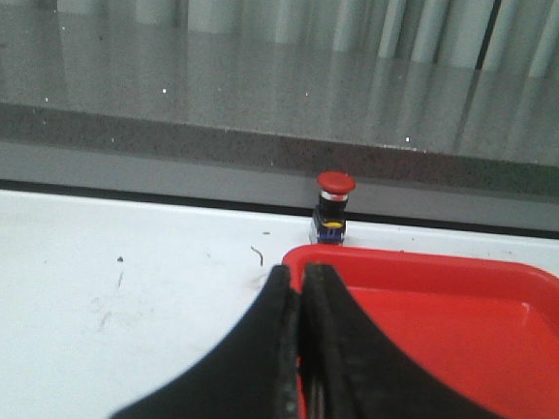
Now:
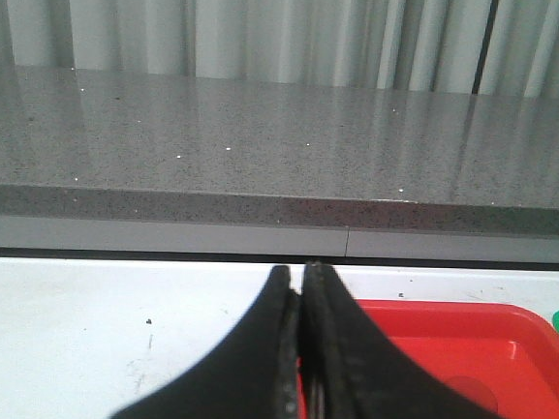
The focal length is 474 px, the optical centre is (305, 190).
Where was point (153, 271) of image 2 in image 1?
[129, 210]
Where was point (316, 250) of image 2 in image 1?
[312, 202]
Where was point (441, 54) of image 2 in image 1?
[446, 24]
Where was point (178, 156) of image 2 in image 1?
[164, 90]
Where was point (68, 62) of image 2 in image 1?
[50, 6]
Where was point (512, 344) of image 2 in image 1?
[525, 306]
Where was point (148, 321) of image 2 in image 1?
[119, 259]
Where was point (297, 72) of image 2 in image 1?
[296, 32]
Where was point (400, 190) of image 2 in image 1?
[406, 139]
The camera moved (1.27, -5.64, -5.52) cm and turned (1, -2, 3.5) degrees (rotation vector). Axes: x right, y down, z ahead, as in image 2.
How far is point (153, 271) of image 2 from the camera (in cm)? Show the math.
In image 1: (129, 210)
Lens distortion: small
With the camera's turn undone = (129, 210) rotated by (-1, 2, -3.5) degrees = (149, 228)
Parallax in y = 228 - 271 = -43 px
Pixels from centre = 228 - 190 = 38 px
Depth = (focal length · move down - pixels from centre · move ahead) / parallax = (474 · (-5.64) - 38 · (-5.52)) / (-43) = (-2673.36 - (-209.76)) / (-43) = -2463.6 / (-43) = 57.3 cm
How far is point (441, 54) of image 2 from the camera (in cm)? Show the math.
In image 1: (446, 24)
Lens distortion: small
With the camera's turn undone = (446, 24) rotated by (-1, 2, -3.5) degrees = (453, 23)
Parallax in y = 23 - 54 = -31 px
Pixels from centre = 23 - 190 = -167 px
Depth = (focal length · move down - pixels from centre · move ahead) / parallax = (474 · (-5.64) - (-167) · (-5.52)) / (-31) = (-2673.36 - 921.84) / (-31) = -3595.2 / (-31) = 116.0 cm
